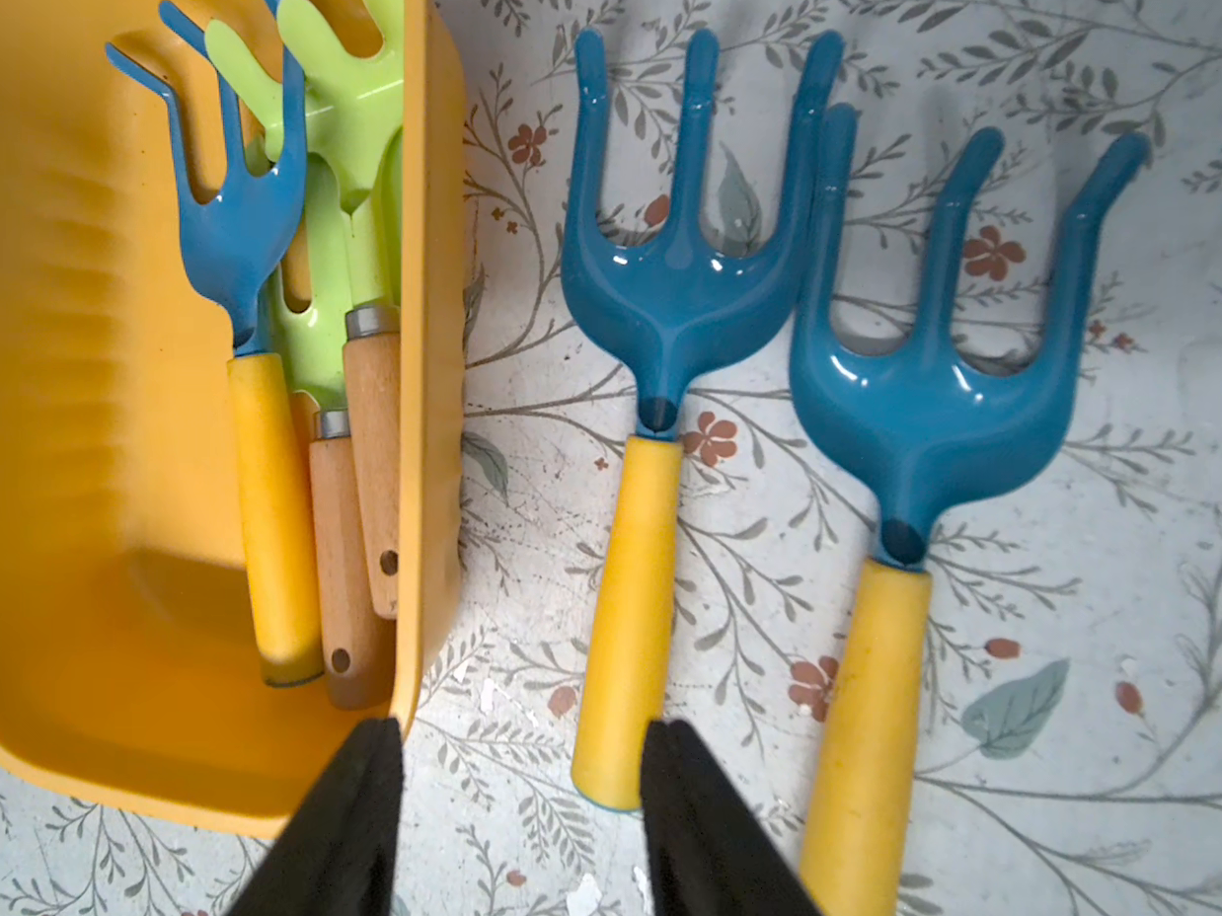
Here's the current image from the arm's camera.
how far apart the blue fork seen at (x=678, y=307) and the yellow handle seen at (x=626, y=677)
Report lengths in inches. About 4.1 in, straight-line.
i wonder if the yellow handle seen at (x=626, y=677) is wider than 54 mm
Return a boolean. false
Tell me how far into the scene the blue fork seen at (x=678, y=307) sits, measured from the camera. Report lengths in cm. The blue fork seen at (x=678, y=307) sits about 20.1 cm away.
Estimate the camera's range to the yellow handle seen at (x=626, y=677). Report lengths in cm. The yellow handle seen at (x=626, y=677) sits about 19.8 cm away.
